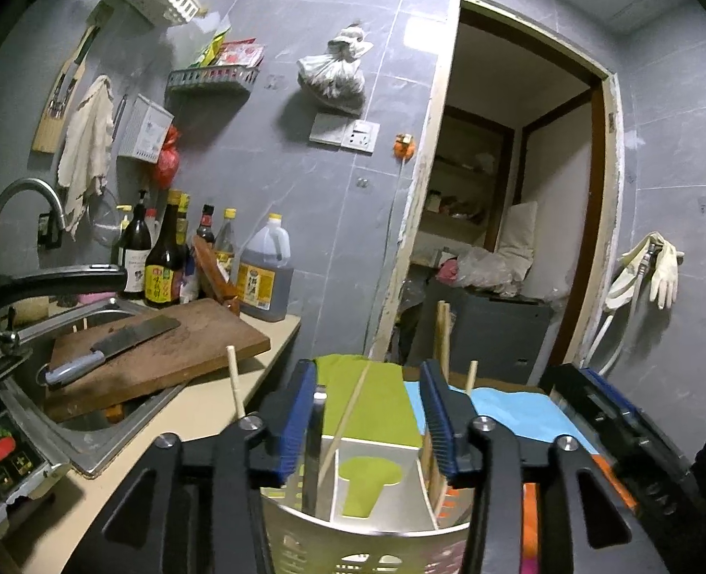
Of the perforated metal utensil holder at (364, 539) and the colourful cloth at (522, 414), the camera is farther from the colourful cloth.
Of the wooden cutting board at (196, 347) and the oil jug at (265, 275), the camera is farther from the oil jug.
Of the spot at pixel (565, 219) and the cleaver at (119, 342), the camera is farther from the spot at pixel (565, 219).
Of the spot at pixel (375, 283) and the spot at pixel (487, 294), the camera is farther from the spot at pixel (487, 294).
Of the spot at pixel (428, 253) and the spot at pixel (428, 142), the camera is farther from the spot at pixel (428, 253).
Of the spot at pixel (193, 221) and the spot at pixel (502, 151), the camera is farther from the spot at pixel (502, 151).
